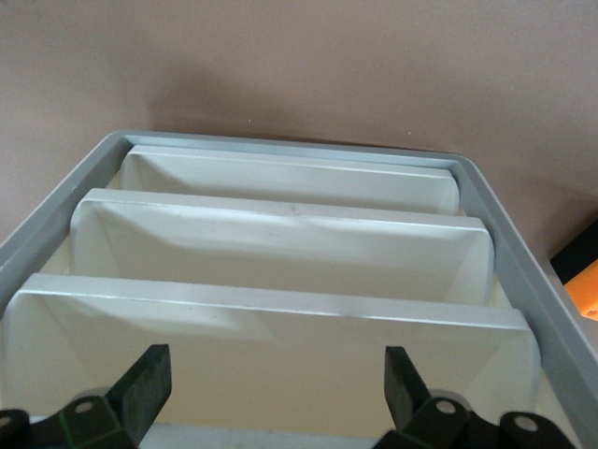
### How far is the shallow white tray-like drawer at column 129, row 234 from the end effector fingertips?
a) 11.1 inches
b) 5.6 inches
b

